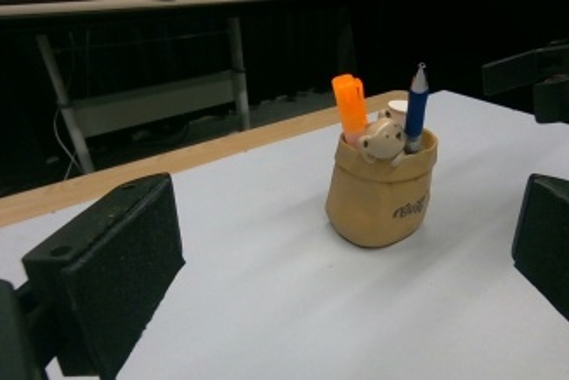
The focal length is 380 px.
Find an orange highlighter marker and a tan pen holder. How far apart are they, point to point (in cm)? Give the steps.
Orange highlighter marker: pixel (346, 84), depth ≈ 25.7 cm
Tan pen holder: pixel (377, 203), depth ≈ 27.7 cm
Offset across the image ≈ 8.5 cm
Depth offset = 27.7 - 25.7 = 2.0 cm
Straight-line distance = √(offset across the image² + depth offset²) = √(8.5² + 2.0²) = 8.7 cm
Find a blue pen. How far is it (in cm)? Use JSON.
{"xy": [420, 85], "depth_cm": 22.3}
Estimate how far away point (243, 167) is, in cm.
41.5
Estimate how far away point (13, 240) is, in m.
0.306
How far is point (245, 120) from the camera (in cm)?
188.6
